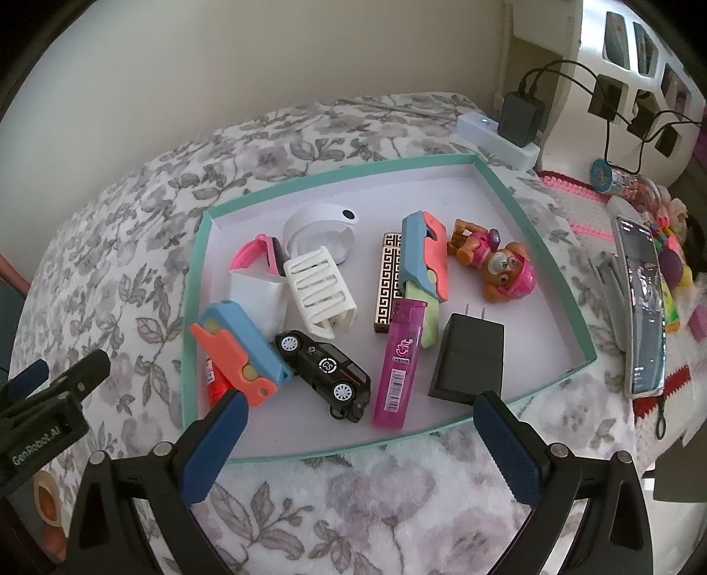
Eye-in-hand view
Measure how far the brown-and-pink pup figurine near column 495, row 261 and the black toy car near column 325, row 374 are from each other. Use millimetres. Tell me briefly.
About 137 mm, straight-line.

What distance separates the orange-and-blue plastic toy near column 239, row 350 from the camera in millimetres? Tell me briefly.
Maybe 155 mm.

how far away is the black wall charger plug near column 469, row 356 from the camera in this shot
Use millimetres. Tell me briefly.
It's roughly 150 mm from the lens.

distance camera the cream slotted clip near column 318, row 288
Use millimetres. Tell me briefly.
I'd estimate 158 mm.

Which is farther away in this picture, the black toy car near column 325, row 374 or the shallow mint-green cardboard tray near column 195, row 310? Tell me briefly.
I'd go with the shallow mint-green cardboard tray.

